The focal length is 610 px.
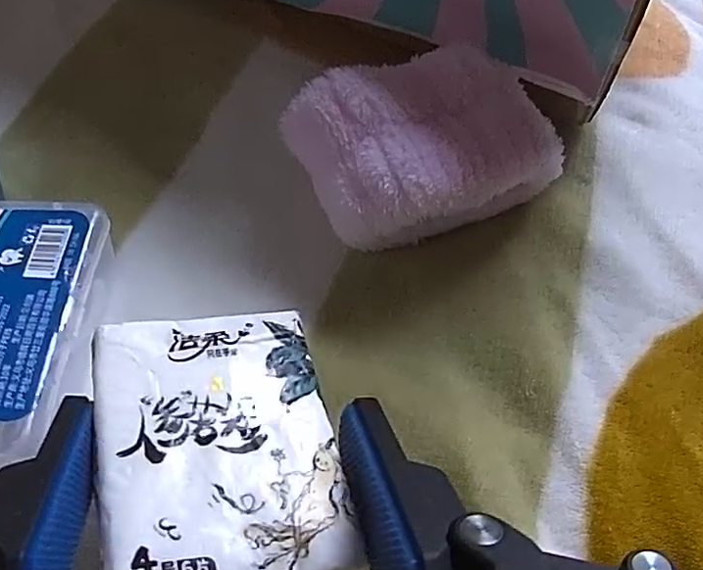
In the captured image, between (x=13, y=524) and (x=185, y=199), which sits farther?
(x=185, y=199)

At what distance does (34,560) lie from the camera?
2.57 inches

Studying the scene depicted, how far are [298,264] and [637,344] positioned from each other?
0.342 feet

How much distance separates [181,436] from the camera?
0.105 meters

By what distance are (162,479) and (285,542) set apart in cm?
2.4

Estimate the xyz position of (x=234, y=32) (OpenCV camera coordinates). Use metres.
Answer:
(-0.044, -0.102, 0.226)

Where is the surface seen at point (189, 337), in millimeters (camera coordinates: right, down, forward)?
(-33, 11, 120)

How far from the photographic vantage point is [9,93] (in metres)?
0.200

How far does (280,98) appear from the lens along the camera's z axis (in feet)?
0.690

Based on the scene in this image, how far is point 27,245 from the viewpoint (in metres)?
0.142

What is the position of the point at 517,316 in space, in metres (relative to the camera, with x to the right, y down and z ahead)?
(0.048, 0.009, 0.168)

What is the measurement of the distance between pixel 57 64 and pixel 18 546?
0.672 ft

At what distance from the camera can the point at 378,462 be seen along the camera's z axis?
0.097 metres

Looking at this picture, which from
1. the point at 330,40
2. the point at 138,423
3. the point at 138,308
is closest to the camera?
the point at 138,423

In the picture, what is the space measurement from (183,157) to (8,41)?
11.0 centimetres

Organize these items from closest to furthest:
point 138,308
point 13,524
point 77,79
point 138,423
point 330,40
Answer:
1. point 13,524
2. point 138,423
3. point 138,308
4. point 77,79
5. point 330,40

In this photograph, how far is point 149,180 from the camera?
187 mm

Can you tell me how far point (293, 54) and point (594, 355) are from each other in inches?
6.08

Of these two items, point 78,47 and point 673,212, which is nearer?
point 673,212

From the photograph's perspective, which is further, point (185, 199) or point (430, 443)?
point (185, 199)

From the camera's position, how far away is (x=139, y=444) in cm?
10.2

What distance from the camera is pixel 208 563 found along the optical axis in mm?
90

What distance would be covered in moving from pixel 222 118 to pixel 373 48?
0.229 ft
